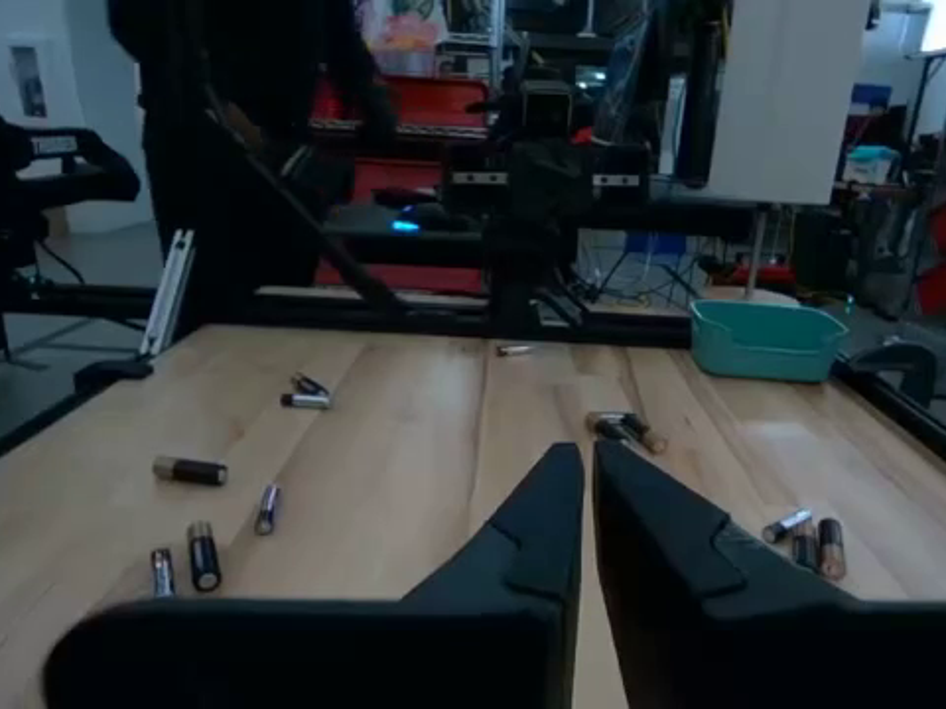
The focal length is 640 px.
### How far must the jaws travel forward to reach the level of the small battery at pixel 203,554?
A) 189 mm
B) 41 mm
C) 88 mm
A

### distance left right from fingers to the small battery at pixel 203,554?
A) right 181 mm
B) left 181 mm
B

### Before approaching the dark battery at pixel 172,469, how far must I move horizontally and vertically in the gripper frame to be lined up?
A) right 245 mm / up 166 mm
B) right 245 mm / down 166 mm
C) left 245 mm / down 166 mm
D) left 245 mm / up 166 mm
C

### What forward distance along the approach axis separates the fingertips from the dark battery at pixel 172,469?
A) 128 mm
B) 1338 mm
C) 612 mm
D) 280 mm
D

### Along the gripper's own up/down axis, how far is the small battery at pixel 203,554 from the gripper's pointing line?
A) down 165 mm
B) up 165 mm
A

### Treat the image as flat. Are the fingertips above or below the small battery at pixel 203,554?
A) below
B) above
B

